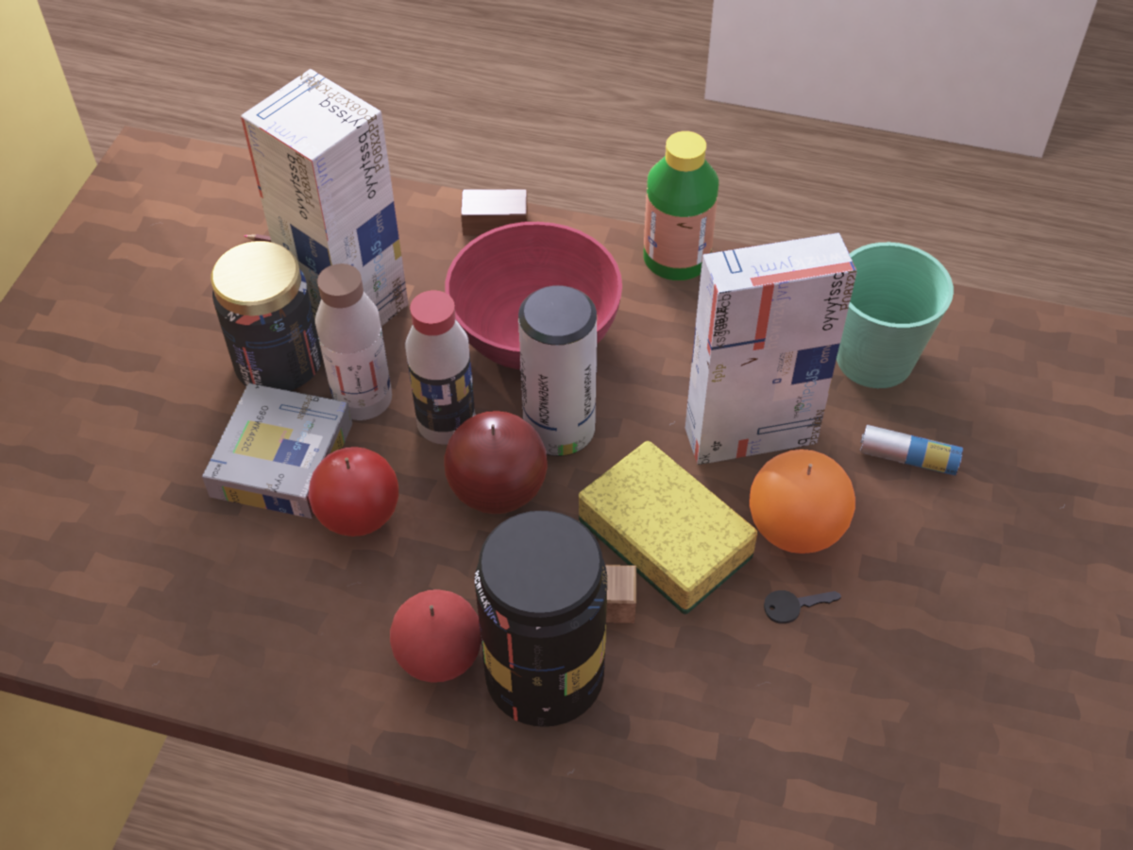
Of the sponge at (667, 526) and the block at (492, 210), the one nearer the lens is the sponge.
Relative to the key at (793, 604), the bowl at (521, 270) is further back by seven inches.
From the lens, the surface at (332, 259) is about thirty-nine inches away.
Between the surface at (613, 688) and the surface at (857, 292), the lens is nearest to the surface at (613, 688).
